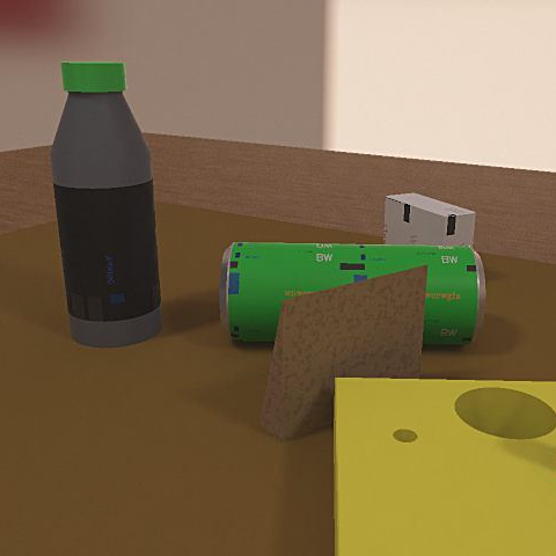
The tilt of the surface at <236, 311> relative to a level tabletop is 89 deg.
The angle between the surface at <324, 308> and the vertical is 0 deg.
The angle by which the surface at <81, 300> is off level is 90 deg.
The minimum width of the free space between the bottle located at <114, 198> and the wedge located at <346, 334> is 11 cm.
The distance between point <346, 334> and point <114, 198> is 14 cm.
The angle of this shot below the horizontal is 19 deg.
